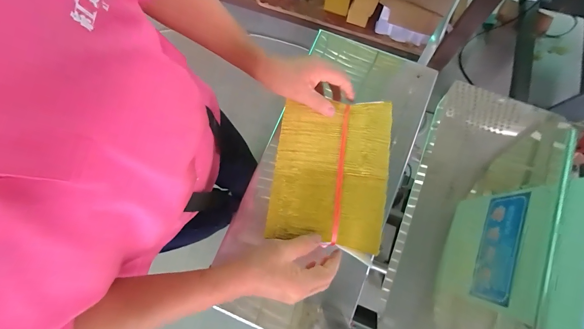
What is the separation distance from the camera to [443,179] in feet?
3.456

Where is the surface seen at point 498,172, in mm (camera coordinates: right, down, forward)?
(694, 26, 929)

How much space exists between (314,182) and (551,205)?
48.0 cm

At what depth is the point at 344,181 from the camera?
39.5 centimetres

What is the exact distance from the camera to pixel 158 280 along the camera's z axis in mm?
343

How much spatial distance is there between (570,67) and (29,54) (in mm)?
1992

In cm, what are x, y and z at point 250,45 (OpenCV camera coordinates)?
(-5.6, -16.1, 37.5)

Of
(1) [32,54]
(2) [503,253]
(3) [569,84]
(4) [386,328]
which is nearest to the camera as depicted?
(1) [32,54]

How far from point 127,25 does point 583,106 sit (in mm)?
1418

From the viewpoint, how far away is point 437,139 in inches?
40.74

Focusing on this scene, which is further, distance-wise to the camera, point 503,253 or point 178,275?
point 503,253

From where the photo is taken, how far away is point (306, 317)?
47.2 cm

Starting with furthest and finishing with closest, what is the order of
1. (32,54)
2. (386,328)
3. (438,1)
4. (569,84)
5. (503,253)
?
1. (569,84)
2. (438,1)
3. (386,328)
4. (503,253)
5. (32,54)

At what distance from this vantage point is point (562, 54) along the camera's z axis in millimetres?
1375

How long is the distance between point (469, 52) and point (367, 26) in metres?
0.864

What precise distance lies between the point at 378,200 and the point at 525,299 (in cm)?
39.0

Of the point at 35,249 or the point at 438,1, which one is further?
the point at 438,1

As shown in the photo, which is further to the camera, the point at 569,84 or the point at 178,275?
the point at 569,84

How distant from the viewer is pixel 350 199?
1.274 ft

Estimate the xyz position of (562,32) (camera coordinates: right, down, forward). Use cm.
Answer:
(136.8, -66.7, 140.0)

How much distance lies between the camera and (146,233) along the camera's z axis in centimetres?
28.4

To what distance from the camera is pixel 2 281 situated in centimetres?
17.1

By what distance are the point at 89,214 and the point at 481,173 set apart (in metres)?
1.118
